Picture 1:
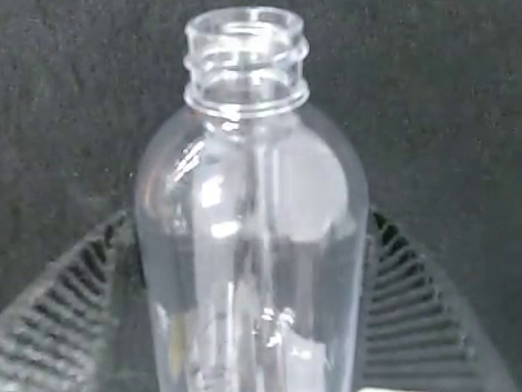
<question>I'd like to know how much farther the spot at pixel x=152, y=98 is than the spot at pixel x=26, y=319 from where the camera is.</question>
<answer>about 103 millimeters</answer>
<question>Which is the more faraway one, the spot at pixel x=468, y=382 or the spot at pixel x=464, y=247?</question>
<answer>the spot at pixel x=464, y=247</answer>
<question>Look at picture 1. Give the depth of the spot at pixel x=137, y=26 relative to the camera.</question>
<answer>about 198 millimeters</answer>
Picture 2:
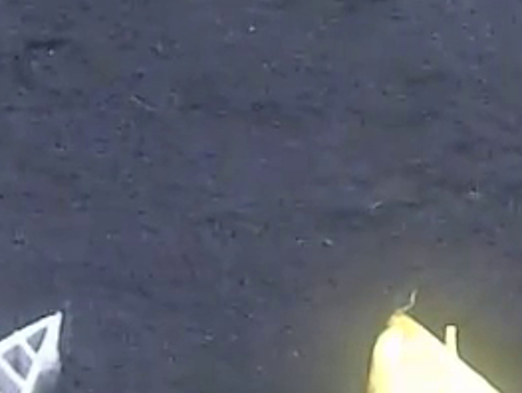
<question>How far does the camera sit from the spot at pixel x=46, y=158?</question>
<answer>about 198 millimeters</answer>
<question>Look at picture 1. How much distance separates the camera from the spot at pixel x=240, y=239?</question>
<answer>about 109 millimeters</answer>
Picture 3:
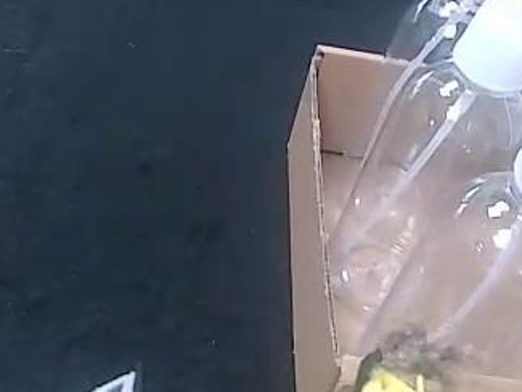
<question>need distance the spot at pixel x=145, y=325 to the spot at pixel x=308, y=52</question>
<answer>about 190 millimeters</answer>
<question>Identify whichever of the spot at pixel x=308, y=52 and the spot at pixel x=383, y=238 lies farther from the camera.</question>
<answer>the spot at pixel x=308, y=52</answer>
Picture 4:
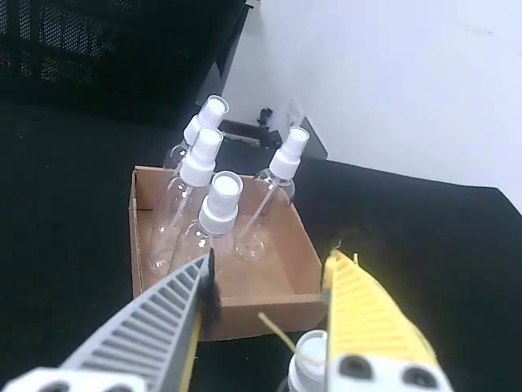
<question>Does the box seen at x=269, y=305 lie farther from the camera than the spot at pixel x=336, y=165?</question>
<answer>no</answer>
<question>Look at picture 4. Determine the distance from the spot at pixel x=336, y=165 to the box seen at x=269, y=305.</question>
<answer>about 353 millimeters</answer>
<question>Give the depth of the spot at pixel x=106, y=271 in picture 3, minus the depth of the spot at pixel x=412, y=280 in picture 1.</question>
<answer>159 millimeters</answer>
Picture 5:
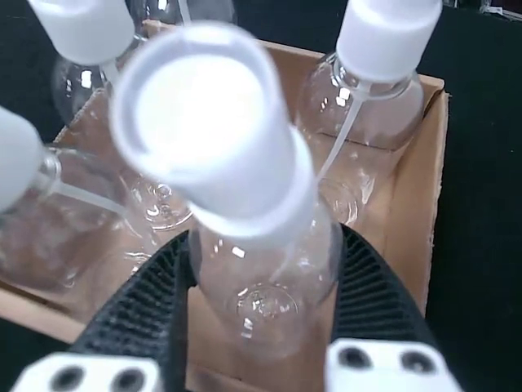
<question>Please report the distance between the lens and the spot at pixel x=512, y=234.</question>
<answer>about 188 millimeters</answer>
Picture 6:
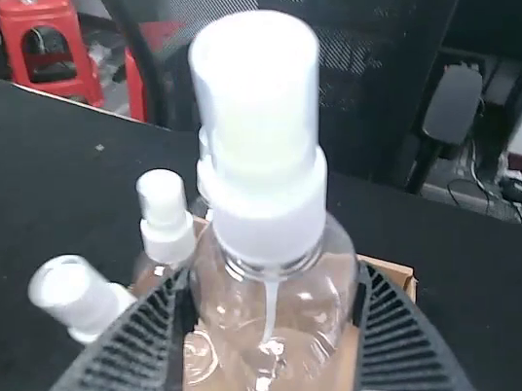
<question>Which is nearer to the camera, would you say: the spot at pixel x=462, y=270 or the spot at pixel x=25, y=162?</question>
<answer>the spot at pixel x=462, y=270</answer>
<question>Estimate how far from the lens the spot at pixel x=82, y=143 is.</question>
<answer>about 436 millimeters</answer>
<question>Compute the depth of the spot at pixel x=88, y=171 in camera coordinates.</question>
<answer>about 404 millimeters</answer>
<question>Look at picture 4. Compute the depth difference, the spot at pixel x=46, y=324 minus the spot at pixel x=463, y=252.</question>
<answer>about -265 millimeters</answer>
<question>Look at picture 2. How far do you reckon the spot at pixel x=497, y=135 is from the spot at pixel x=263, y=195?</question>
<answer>about 61 millimeters</answer>
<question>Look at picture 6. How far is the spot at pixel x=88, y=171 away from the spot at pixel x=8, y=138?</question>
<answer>about 107 millimeters</answer>
